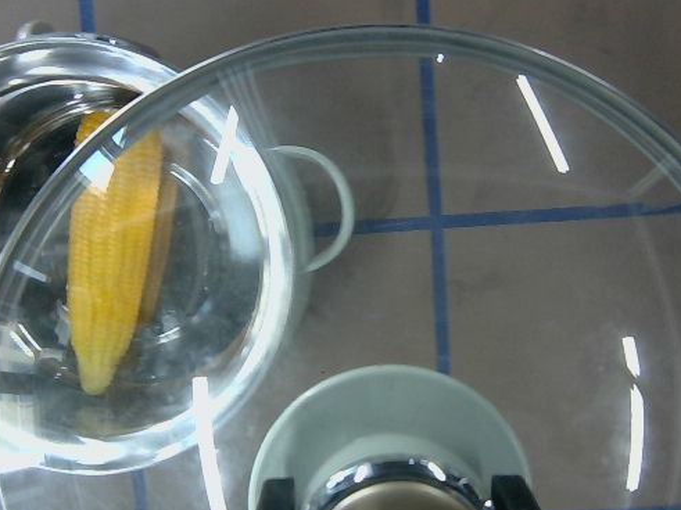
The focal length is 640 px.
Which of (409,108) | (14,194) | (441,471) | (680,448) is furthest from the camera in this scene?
(680,448)

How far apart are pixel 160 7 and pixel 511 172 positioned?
0.279 meters

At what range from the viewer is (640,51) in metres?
0.458

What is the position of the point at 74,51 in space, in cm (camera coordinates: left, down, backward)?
(13.9, -10.6, -33.9)

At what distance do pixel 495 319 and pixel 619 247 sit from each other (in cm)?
10.5

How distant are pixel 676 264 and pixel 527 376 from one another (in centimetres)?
13.7

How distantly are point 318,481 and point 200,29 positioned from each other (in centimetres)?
39.2

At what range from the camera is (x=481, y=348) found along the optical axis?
0.482 metres

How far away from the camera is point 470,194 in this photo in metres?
0.470

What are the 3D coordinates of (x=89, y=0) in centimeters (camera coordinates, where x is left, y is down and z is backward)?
(17.9, -18.2, -46.5)

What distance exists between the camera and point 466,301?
479 millimetres

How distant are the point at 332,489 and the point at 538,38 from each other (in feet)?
1.335

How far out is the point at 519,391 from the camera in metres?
0.484

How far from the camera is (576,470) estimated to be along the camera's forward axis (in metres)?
0.490

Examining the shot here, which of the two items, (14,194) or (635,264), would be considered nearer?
(14,194)

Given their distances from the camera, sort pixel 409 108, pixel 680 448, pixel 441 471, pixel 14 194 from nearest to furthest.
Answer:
1. pixel 441 471
2. pixel 14 194
3. pixel 409 108
4. pixel 680 448

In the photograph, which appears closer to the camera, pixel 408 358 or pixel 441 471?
pixel 441 471

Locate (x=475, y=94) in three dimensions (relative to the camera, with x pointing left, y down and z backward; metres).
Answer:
(-0.096, -0.114, -0.458)

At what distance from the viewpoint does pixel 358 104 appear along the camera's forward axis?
45.8 centimetres

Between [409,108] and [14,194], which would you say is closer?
[14,194]

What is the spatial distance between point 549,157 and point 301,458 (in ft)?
1.197

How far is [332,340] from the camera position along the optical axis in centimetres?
48.4

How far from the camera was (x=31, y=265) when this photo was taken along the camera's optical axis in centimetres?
19.6
